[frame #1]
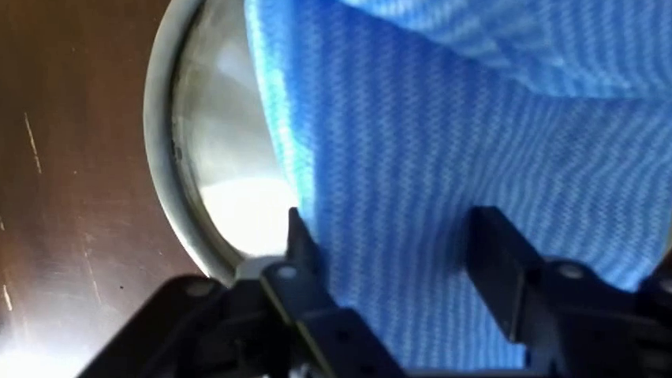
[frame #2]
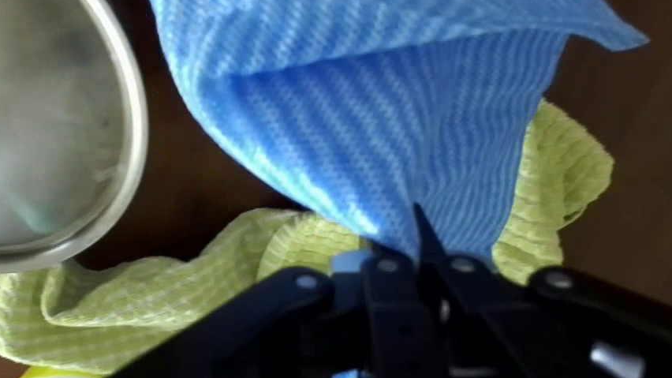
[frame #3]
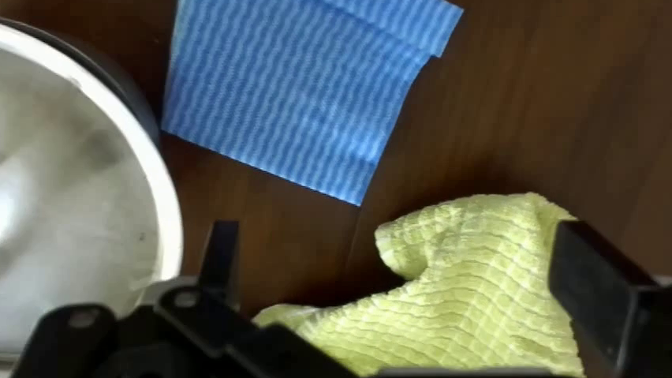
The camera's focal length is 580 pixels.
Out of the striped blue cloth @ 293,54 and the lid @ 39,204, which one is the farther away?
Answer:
the striped blue cloth
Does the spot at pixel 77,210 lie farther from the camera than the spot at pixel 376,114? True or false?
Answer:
false
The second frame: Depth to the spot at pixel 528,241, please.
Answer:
around 333 mm
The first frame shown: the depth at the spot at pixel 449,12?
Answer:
around 145 mm
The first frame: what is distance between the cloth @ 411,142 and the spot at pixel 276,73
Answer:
around 39 mm
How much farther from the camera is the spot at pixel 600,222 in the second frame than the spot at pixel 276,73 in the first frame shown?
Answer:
275 mm
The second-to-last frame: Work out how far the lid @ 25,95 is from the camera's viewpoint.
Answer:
around 261 mm
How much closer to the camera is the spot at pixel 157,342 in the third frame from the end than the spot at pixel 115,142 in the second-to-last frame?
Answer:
172 mm
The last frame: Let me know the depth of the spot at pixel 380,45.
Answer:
around 346 mm
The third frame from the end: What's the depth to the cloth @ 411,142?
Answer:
around 153 mm
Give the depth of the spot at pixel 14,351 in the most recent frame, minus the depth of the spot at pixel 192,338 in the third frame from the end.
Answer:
207 mm
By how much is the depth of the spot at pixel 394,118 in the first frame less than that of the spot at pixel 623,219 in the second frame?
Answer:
269 mm
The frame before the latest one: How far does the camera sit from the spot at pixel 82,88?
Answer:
around 262 mm
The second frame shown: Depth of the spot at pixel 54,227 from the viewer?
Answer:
around 295 mm
